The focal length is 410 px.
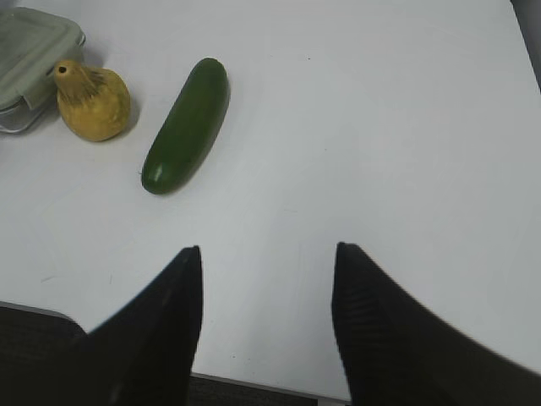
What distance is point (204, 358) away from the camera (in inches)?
12.59

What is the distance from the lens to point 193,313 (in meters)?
0.104

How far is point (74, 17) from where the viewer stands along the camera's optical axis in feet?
1.798

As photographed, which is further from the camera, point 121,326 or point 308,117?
point 308,117

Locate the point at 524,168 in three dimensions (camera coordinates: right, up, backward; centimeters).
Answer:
(26.7, 2.0, -44.3)

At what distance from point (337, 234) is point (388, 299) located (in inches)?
11.95

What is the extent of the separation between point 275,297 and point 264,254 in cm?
4.1

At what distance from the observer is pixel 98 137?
0.413 m

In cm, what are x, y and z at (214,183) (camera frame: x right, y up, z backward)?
(-5.8, 0.4, -41.3)

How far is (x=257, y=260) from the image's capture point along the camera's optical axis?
1.208 feet

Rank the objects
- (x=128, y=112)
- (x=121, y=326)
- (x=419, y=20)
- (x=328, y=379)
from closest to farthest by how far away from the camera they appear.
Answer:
(x=121, y=326) → (x=328, y=379) → (x=128, y=112) → (x=419, y=20)

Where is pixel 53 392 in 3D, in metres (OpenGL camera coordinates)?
(-0.030, -0.028, -0.057)

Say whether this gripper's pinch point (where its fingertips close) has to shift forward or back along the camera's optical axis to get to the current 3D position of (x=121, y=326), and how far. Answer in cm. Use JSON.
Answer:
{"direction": "back", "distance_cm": 4.4}

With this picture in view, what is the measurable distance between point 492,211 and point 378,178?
113mm

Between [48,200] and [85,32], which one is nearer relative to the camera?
[48,200]

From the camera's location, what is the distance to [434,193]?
421 mm

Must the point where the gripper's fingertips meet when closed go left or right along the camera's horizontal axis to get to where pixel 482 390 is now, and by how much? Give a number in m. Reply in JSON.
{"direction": "right", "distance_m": 0.030}

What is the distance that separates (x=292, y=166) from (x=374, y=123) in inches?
4.56

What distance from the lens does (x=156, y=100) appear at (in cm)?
47.3

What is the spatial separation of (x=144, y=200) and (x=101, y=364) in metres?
0.345

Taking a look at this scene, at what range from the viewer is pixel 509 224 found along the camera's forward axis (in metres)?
0.402

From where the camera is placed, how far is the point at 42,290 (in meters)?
0.342

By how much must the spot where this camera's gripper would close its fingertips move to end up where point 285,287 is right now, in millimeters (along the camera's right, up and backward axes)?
(12, -60, -235)

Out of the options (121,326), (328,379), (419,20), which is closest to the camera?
(121,326)

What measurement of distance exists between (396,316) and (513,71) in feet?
1.848

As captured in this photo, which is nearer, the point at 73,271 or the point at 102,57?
the point at 73,271

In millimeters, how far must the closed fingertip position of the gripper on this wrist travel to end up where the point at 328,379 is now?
233
